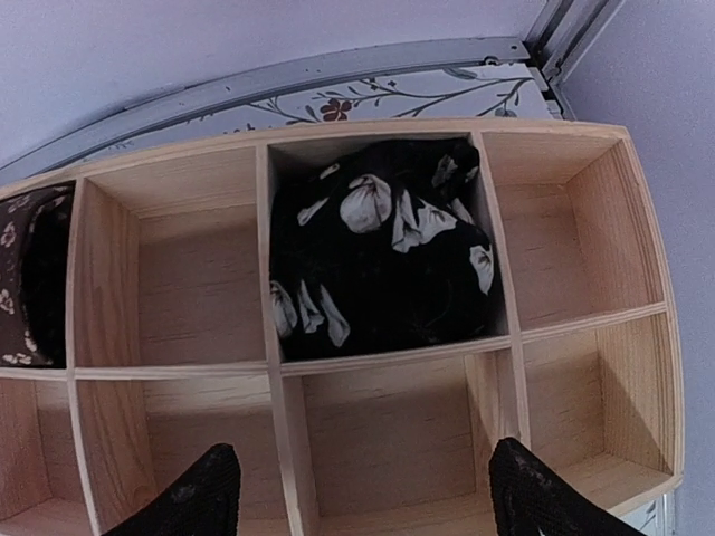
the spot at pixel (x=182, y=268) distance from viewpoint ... 16.2 cm
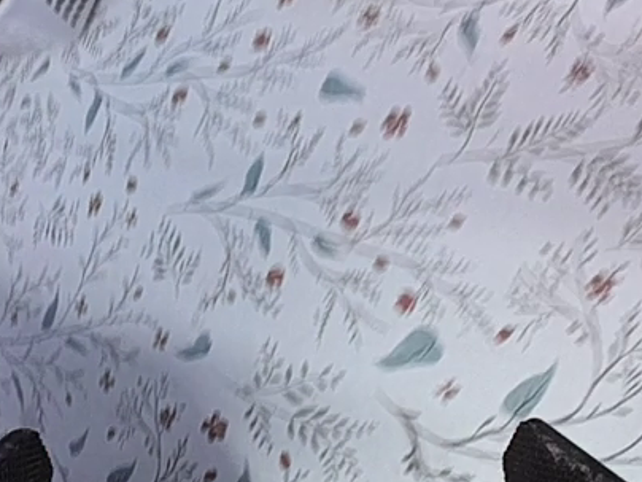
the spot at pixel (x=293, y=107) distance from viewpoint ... 33.3 cm
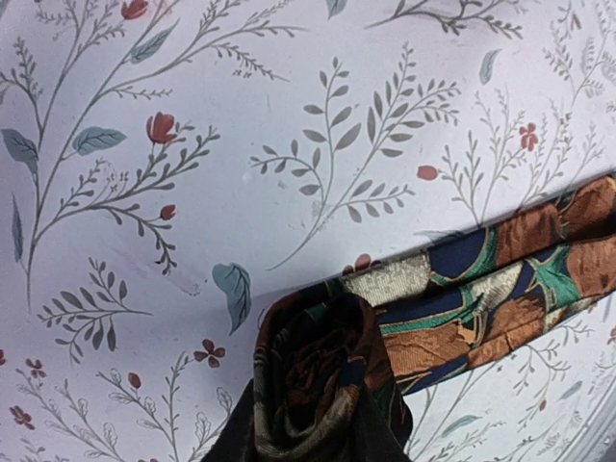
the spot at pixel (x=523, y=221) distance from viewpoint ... 13.0 cm
